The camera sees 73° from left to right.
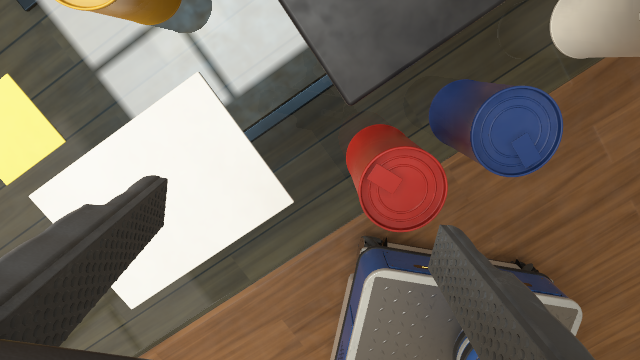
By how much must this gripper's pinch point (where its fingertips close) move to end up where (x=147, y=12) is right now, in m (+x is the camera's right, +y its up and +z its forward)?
(-0.132, 0.157, 0.145)

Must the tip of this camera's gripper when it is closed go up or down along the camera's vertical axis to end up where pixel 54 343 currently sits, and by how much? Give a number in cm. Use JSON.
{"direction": "down", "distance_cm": 2.2}

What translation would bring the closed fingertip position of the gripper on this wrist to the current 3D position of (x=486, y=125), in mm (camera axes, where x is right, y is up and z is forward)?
(131, 61, 112)

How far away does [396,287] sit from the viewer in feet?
3.307

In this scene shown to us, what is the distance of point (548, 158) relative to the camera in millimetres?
323

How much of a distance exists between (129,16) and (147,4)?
18 millimetres

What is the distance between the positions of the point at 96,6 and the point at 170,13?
0.113 metres

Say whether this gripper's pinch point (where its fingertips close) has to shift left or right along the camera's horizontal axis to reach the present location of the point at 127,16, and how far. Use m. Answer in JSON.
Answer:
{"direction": "left", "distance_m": 0.143}

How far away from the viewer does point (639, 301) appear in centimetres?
134.0

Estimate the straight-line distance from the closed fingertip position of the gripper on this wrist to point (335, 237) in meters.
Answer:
1.065

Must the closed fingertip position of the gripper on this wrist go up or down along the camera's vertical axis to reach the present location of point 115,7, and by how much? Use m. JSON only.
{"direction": "up", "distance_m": 0.142}

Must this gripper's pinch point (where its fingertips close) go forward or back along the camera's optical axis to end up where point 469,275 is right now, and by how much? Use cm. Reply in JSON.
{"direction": "back", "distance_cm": 3.9}

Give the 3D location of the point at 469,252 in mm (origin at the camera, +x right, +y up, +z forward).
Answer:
(62, -30, 179)

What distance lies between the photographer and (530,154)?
1.062 feet

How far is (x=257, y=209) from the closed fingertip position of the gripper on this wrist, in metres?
0.251

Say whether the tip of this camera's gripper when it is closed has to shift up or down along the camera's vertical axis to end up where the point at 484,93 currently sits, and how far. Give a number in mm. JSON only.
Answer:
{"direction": "up", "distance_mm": 87}

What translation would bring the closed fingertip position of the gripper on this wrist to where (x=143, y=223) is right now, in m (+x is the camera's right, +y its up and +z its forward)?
(-0.063, 0.004, -0.033)

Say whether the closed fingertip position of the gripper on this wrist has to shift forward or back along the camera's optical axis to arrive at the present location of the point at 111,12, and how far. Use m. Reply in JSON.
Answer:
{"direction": "forward", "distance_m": 0.106}

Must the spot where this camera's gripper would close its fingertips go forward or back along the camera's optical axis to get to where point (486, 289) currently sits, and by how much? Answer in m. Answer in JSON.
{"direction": "back", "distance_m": 0.054}
